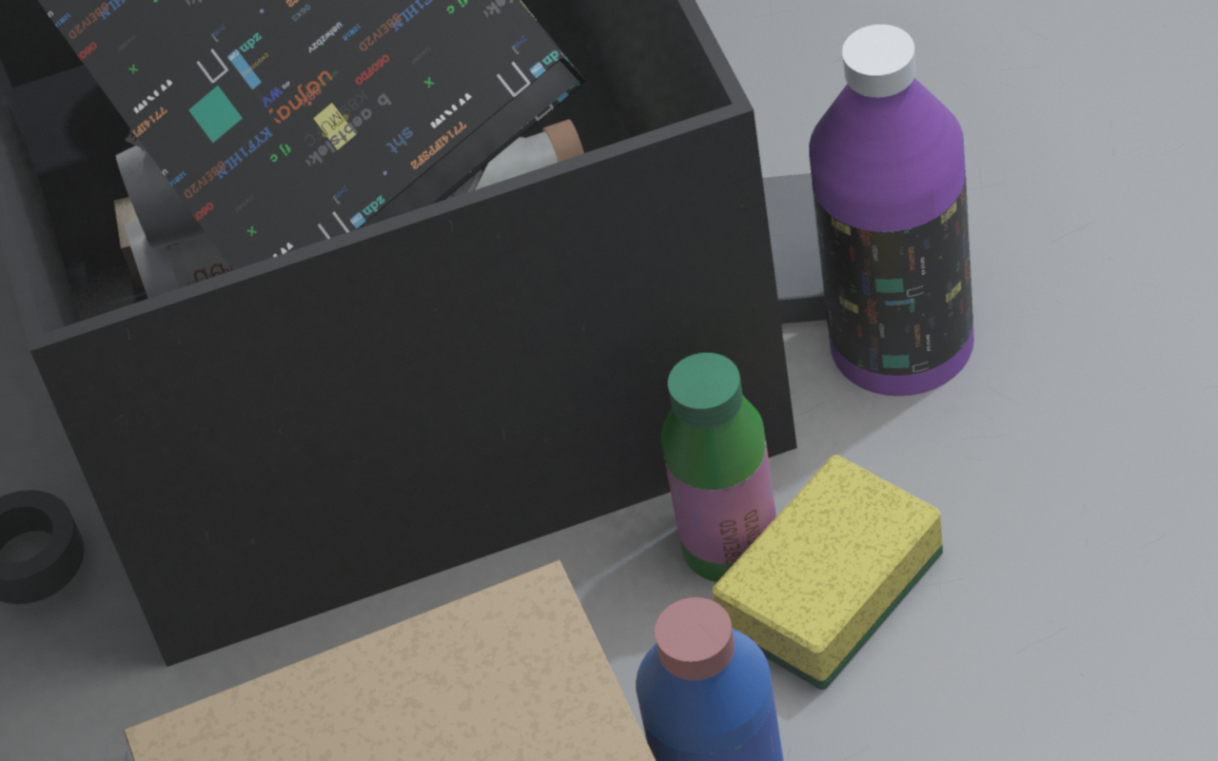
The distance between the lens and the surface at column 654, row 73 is 1.36 m.
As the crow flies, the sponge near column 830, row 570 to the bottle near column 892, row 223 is 0.15 m.
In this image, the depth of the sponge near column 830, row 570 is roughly 1.27 m.
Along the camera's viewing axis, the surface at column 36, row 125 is 1.55 m out.
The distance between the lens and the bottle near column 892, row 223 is 1.28 m.
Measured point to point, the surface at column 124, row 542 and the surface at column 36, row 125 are 0.37 m apart.
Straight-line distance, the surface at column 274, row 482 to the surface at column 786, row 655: 0.23 m.
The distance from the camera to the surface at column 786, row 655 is 1.27 m.
